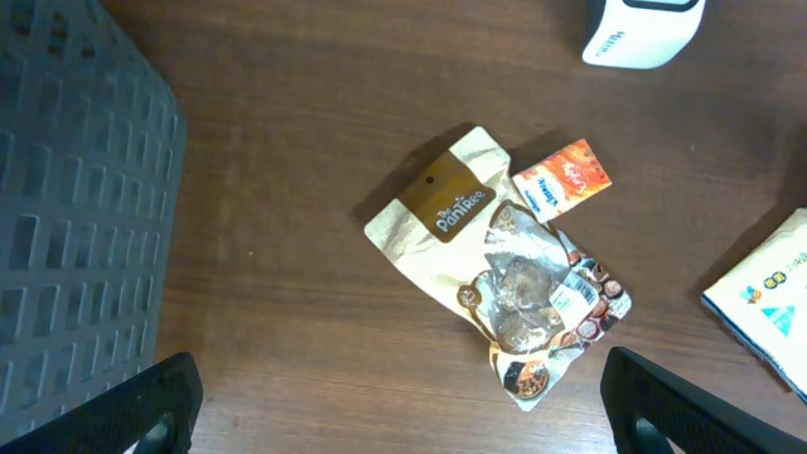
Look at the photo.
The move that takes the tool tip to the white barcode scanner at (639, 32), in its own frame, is 21.6 cm right, 7.0 cm up and 34.3 cm forward.
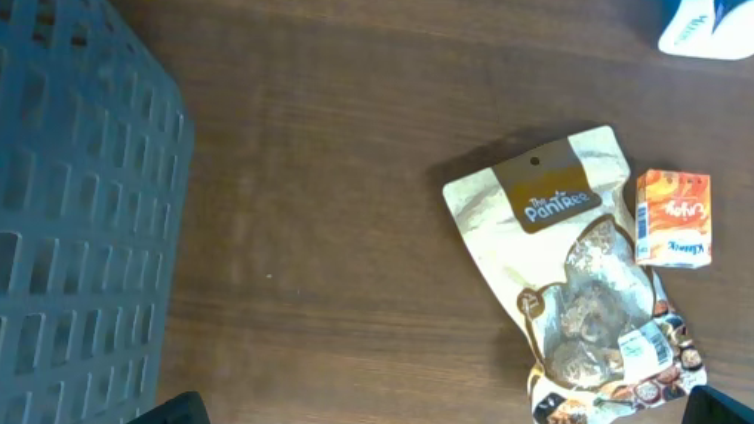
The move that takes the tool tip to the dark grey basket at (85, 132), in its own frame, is 19.5 cm left, 1.4 cm up and 18.4 cm forward.
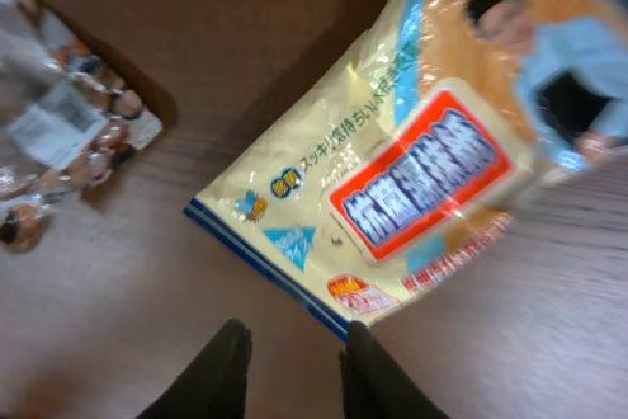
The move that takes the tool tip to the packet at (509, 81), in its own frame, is 7.7 cm right, 4.5 cm up and 7.8 cm forward.
